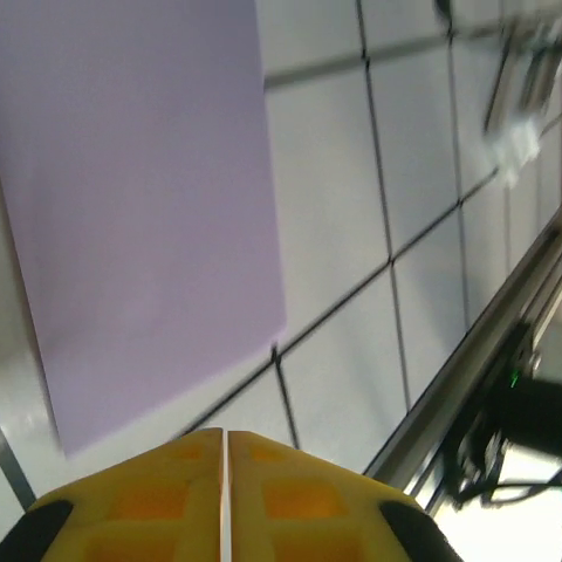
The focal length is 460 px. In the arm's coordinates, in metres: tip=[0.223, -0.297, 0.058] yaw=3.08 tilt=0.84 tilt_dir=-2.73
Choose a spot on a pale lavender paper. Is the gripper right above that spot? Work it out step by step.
Pale lavender paper: pixel (123, 104)
Where the gripper would land: (93, 391)
Error right in the image ≈ 0.011 m
Error up in the image ≈ 0.079 m
Image right, in the arm's axes = (cos(yaw), sin(yaw)) = (cos(3.08), sin(3.08)) = (-0.998, 0.062)
Image up, in the arm's axes = (-sin(yaw), cos(yaw)) = (-0.062, -0.998)
Move = error right * image right + error up * image up = 0.011 * (-0.998, 0.062) + 0.079 * (-0.062, -0.998) = (-0.016, -0.078) m
New position = tip + move = (0.223, -0.297) + (-0.016, -0.078) = (0.207, -0.375) m
Distance to move = sqrt((-0.016)^2 + (-0.078)^2) = 0.080 m
Lined up (within 0.02 m)? 0.080 >= 0.02, so no
